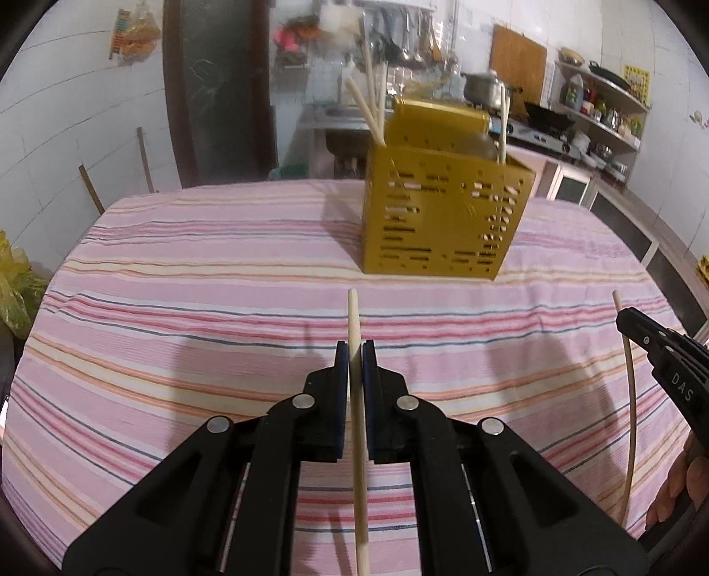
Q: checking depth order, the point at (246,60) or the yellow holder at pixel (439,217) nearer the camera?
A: The yellow holder at pixel (439,217) is nearer.
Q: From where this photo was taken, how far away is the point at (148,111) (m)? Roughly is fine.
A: About 1.03 m.
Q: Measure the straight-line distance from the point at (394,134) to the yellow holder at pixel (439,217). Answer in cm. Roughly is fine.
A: About 10 cm, straight-line.
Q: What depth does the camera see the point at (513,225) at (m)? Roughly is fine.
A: Around 0.23 m.
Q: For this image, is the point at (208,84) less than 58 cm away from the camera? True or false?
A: false
